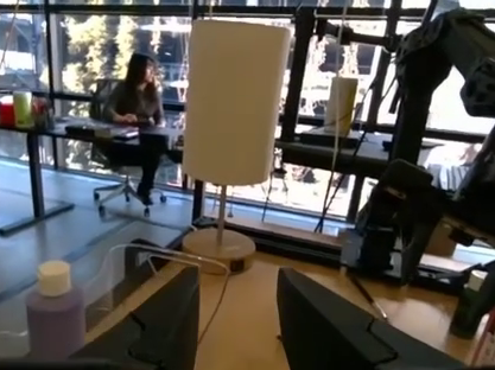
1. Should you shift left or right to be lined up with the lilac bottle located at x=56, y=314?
Left
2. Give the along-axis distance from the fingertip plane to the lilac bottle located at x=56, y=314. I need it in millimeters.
184 mm
